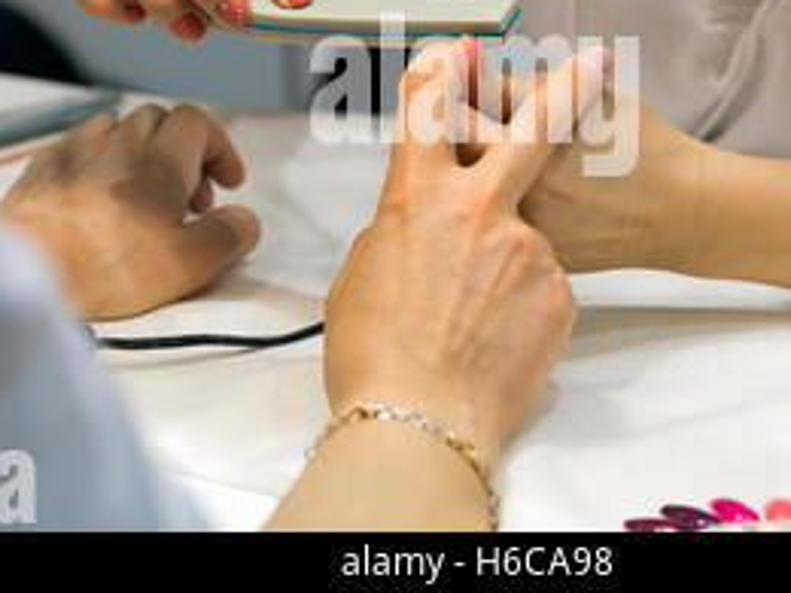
farther from camera (the black cable vs the gold bracelet at (430,430)): black cable
